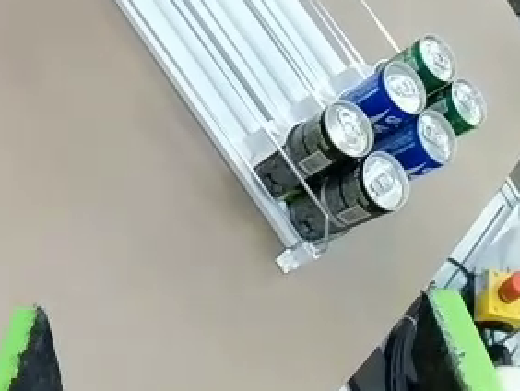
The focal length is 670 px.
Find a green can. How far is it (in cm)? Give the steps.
Position in the image: (458, 100)
Opposite edges: (442, 88), (478, 124)
Size in pixels = sqrt((478 - 442)^2 + (124 - 88)^2) = 51 px
Actual size ≈ 4.9 cm
Depth = focal length * actual size / size in pixels = 670 * 4.9 / 51 = 64.4 cm
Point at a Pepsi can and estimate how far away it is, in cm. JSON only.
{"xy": [421, 144], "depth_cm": 56.6}
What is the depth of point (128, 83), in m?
0.616
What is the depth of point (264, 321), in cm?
58.6
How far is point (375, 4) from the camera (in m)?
0.844
